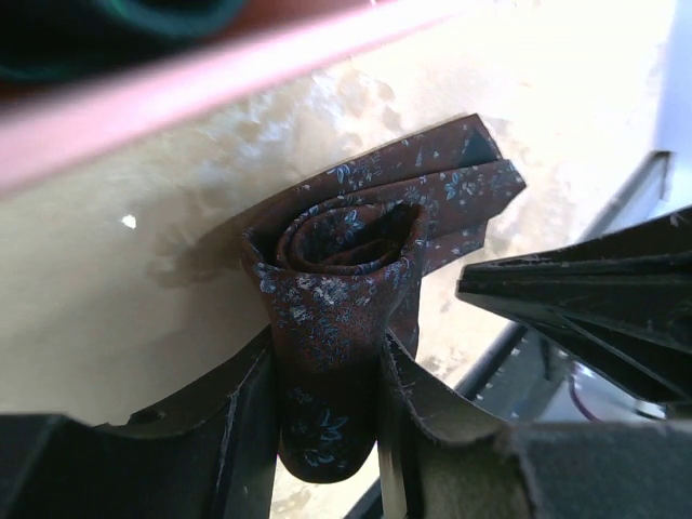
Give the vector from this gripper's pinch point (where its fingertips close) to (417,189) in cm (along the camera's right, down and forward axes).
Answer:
(3.7, -5.6, 3.6)

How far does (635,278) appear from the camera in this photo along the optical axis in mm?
117

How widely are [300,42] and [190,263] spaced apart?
0.281 feet

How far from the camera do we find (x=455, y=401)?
3.17 inches

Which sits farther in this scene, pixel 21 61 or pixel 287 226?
pixel 287 226

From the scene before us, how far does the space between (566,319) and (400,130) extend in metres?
0.108

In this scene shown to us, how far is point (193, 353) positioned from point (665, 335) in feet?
0.464

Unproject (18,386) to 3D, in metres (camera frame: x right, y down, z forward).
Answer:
(-0.091, 0.033, 0.113)

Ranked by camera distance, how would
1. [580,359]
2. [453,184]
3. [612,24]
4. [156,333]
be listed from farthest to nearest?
[612,24] > [453,184] > [580,359] > [156,333]

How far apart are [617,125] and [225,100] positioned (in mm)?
424

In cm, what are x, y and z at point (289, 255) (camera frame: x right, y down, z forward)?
(-1.8, -0.2, 12.2)

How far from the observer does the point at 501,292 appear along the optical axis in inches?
5.85

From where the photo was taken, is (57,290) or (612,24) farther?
(612,24)

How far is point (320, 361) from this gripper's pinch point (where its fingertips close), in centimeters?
4.2

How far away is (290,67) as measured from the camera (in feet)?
0.483

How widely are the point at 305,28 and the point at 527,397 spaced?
373 millimetres

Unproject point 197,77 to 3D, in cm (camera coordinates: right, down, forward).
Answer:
(-4.7, -5.6, 12.6)

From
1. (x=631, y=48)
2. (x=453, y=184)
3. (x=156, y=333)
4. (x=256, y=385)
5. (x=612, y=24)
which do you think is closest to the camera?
(x=256, y=385)

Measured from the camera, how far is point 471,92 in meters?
0.226

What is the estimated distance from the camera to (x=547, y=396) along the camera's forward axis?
0.439m

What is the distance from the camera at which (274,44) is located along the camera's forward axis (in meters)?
0.141

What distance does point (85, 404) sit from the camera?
12.6 centimetres

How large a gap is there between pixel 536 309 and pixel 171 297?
122mm

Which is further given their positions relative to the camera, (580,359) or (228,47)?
(580,359)

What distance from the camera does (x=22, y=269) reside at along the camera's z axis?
0.108m

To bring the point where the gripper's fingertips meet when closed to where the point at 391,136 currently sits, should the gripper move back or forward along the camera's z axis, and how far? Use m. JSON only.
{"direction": "forward", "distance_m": 0.042}

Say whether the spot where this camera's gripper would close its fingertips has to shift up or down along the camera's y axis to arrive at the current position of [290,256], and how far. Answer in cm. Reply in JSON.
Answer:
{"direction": "up", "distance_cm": 2.6}
